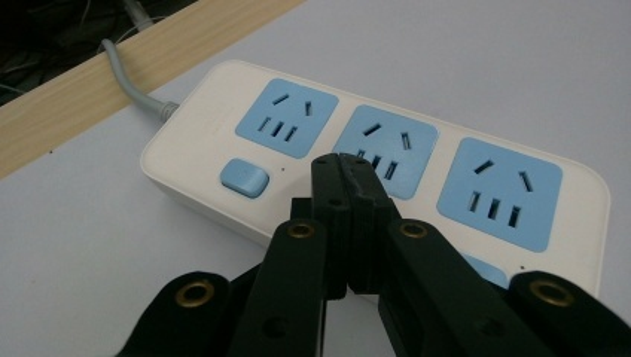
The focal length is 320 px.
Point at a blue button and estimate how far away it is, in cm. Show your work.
Pixel: (244, 176)
Endpoints: (238, 190), (251, 163)
Span in the image = sqrt((251 - 238)**2 + (190 - 163)**2) = 30 px
True span ~ 1.1 cm
Distance from the camera = focal length * true span / span in the image = 320 * 1.1 / 30 = 11.7 cm
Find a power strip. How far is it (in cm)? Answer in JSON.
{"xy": [514, 201], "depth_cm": 10.7}
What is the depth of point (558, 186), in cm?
10.8
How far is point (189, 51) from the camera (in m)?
0.242
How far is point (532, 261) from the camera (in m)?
0.098
